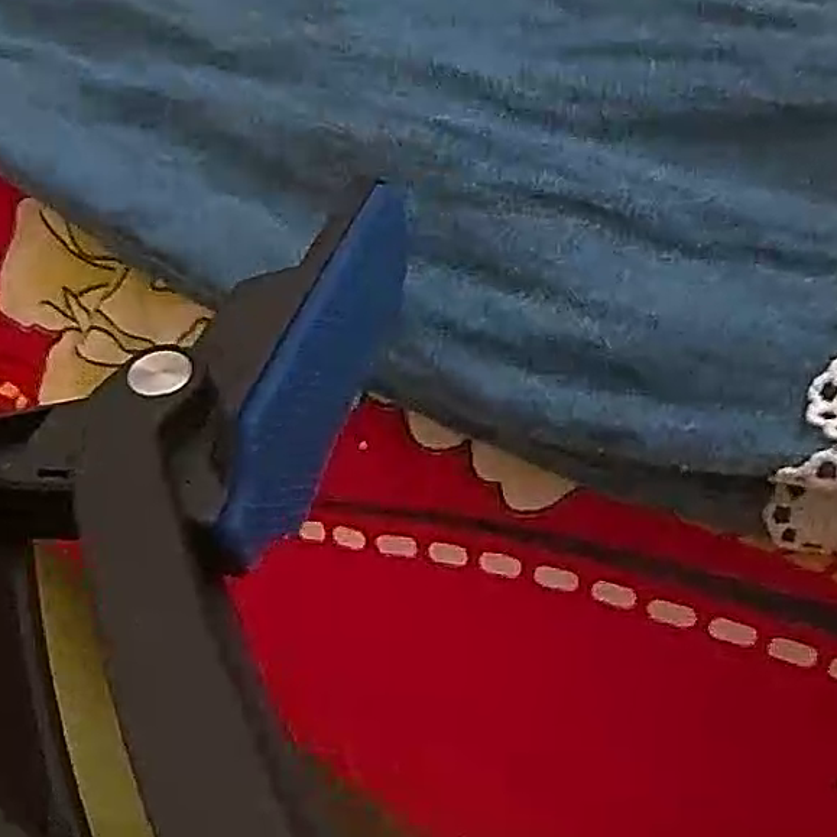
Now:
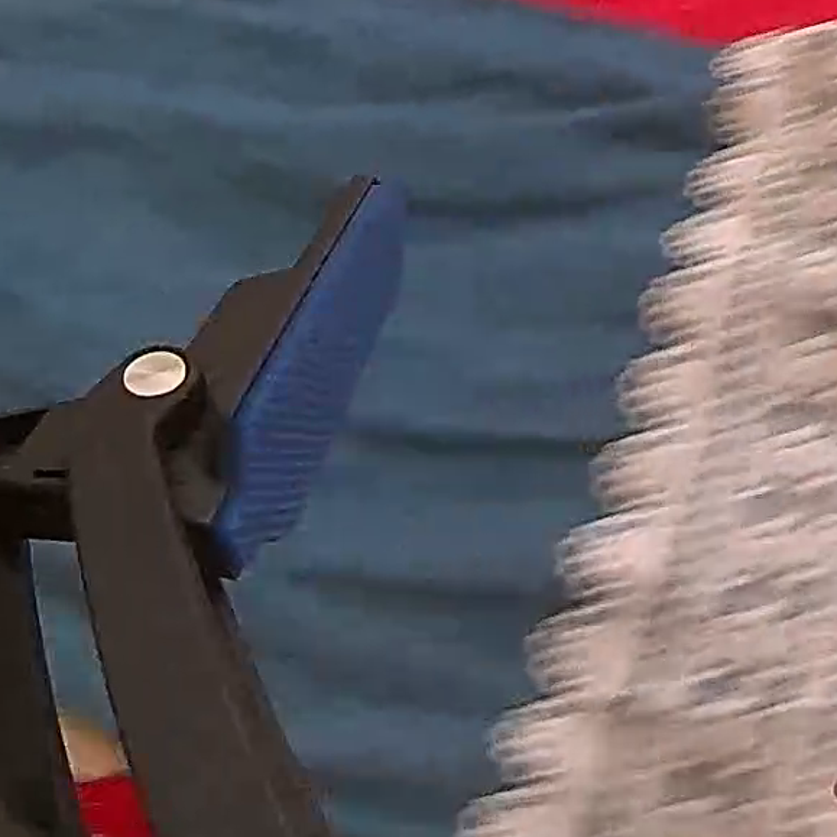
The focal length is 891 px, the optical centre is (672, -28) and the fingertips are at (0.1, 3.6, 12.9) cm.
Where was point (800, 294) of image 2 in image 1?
out of view
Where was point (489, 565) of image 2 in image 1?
[830, 77]
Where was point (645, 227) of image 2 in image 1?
out of view
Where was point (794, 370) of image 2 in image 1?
out of view
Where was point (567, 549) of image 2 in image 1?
out of view
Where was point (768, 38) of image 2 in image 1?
out of view
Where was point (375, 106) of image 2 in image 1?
out of view
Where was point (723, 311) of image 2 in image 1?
out of view
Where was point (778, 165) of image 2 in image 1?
out of view
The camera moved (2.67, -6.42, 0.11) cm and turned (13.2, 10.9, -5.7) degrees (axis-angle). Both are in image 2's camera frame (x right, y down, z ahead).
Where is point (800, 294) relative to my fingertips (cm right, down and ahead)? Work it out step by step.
In image 1: out of view, so can't triangulate
Depth by eye ≈ 17.1 cm
Right of the camera ≈ 2.6 cm
Down from the camera ≈ 6.5 cm
From the fingertips = (right, down, depth) - fingertips = (2.6, 6.5, 17.1) - (0.1, 3.6, 12.9) = (2.5, 2.9, 4.2) cm
If I closed now, would that point be between the fingertips? no
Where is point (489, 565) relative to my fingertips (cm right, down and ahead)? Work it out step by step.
In image 1: (830, 77)
Lens distortion: too large to triangulate
Depth by eye ≈ 13.4 cm
Right of the camera ≈ -3.3 cm
Down from the camera ≈ 10.9 cm
From the fingertips = (right, down, depth) - fingertips = (-3.3, 10.9, 13.4) - (0.1, 3.6, 12.9) = (-3.4, 7.3, 0.5) cm
If I closed now, would that point be between the fingertips? no
